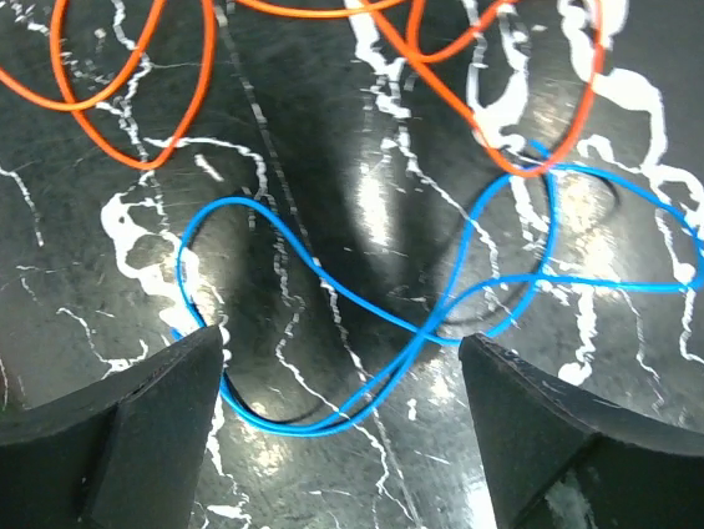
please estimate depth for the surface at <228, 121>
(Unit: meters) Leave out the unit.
0.161
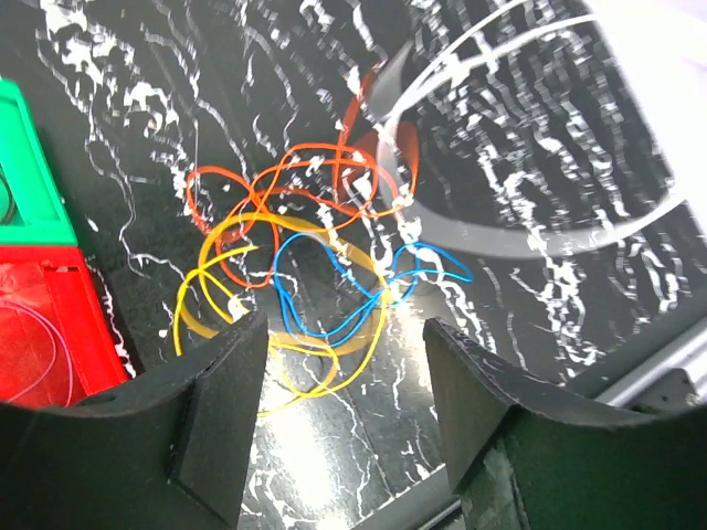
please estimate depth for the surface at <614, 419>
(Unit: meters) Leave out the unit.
0.062
